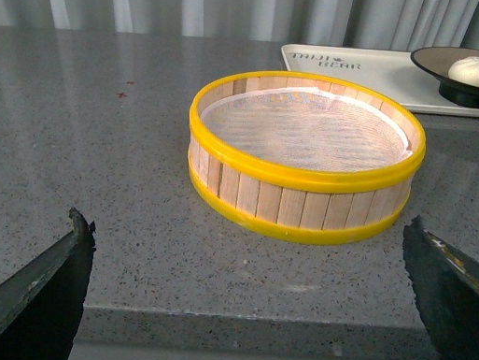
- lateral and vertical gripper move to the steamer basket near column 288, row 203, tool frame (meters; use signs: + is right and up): 0.050, -0.101
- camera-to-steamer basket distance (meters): 0.284
